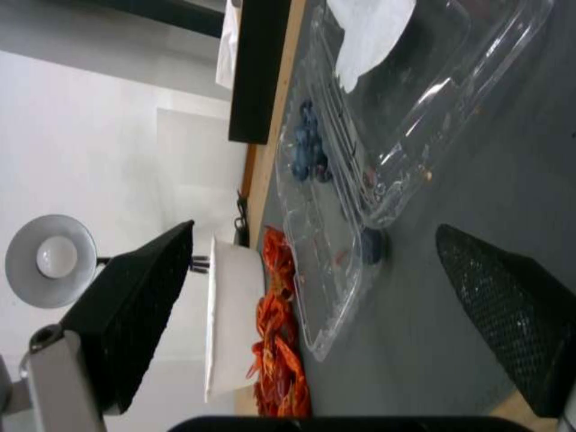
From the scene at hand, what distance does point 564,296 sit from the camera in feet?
0.246

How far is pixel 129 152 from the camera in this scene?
0.711m

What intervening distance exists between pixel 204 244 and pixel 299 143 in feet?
2.251

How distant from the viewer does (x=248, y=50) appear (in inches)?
19.25

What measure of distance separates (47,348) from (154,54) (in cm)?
76.5

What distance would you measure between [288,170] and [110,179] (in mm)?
622

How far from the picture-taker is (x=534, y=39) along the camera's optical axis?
0.105 meters

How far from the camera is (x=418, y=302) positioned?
0.155m

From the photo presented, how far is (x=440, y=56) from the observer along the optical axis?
0.490 ft

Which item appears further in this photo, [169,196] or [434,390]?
[169,196]

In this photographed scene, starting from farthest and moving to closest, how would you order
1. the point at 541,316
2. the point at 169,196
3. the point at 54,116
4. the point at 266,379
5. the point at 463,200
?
the point at 169,196
the point at 54,116
the point at 266,379
the point at 463,200
the point at 541,316

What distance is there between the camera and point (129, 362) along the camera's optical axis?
0.251 ft

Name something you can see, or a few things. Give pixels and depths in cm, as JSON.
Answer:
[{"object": "open clamshell", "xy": [324, 252], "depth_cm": 27.2}, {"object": "lid", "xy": [414, 96], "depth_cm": 16.7}]

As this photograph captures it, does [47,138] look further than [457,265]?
Yes

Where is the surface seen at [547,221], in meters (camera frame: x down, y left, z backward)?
(0.000, -0.089, -0.098)

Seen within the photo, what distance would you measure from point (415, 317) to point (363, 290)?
0.053 meters

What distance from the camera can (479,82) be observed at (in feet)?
0.414

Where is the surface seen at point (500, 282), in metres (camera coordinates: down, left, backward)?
(0.014, -0.062, -0.084)
